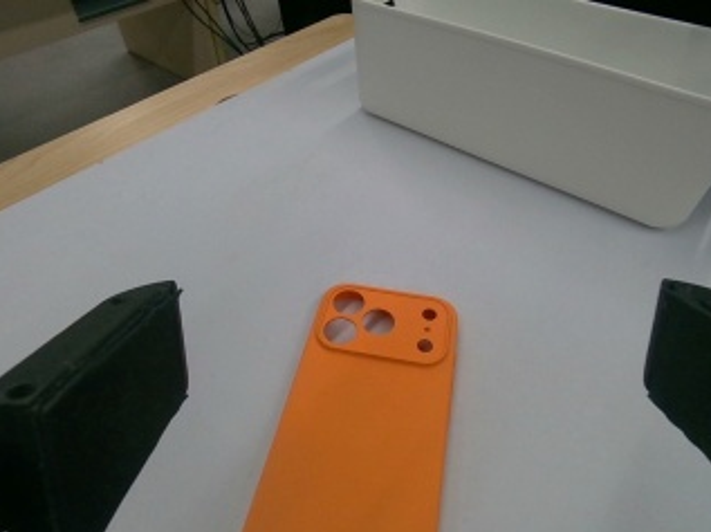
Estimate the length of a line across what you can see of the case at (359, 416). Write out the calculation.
True span ≈ 7.6 cm
Endpoints: (282, 409), (447, 426)
Span in pixels = √((447 − 282)² + (426 − 409)²) = 166 px
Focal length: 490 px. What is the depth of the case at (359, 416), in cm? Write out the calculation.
Depth = focal length × true span / span in pixels = 490 × 7.6 / 166 = 22.4 cm
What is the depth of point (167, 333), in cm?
8.3
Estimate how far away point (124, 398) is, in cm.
7.2
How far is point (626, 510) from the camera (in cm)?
20.5
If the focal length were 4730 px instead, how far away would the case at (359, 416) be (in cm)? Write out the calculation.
Depth = focal length × true span / span in pixels = 4730 × 7.6 / 166 = 216.6 cm
